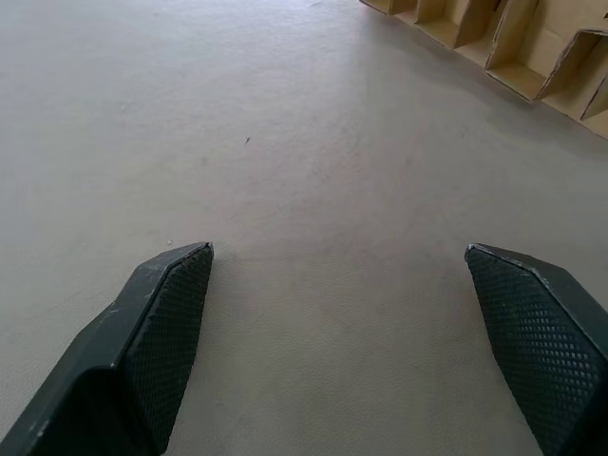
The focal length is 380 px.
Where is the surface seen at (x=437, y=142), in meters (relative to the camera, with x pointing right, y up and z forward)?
(0.049, 0.032, 0.137)

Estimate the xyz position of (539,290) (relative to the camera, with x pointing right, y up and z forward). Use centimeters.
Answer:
(4.5, -1.2, 7.1)

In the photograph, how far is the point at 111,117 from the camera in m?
0.145

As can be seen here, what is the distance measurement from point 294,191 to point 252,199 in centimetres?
1.4

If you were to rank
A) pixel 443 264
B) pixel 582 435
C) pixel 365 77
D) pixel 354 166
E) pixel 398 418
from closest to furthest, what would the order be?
pixel 582 435
pixel 398 418
pixel 443 264
pixel 354 166
pixel 365 77

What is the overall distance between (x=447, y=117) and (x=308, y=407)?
4.72 inches

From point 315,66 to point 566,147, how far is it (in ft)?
0.352

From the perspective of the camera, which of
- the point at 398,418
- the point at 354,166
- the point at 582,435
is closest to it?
the point at 582,435

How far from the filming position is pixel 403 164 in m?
0.129

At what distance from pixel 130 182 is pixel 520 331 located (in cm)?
11.9

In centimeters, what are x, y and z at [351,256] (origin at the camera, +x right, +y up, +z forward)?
(1.4, -0.7, 10.7)

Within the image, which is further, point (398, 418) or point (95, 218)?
point (95, 218)

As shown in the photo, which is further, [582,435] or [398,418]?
[398,418]

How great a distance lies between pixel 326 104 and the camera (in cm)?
15.0

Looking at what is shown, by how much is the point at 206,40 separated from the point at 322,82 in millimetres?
67

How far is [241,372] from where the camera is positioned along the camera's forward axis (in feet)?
0.275

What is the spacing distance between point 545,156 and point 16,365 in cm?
17.4

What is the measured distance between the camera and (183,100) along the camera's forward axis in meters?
0.151

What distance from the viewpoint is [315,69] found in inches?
6.56

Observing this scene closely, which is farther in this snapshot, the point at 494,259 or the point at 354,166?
the point at 354,166

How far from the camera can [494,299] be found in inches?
3.37

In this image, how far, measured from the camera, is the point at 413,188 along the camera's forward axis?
0.123 metres

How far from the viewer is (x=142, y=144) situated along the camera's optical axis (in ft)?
0.444
